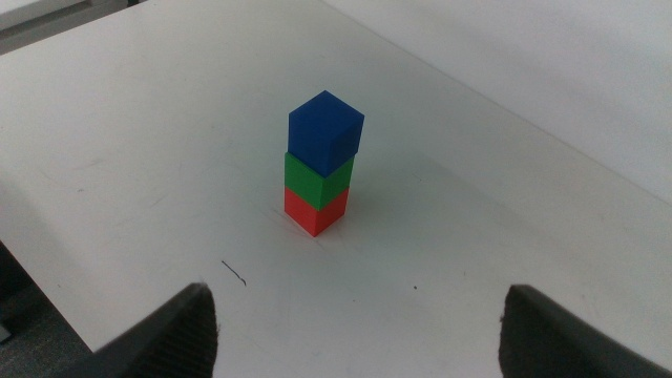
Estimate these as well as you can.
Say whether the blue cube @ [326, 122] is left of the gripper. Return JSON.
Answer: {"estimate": true}
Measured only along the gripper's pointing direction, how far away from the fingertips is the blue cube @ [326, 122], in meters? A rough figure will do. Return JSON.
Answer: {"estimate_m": 0.31}
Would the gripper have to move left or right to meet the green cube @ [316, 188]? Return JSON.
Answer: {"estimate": "left"}
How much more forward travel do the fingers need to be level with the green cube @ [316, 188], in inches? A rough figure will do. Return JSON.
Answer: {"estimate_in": 13}
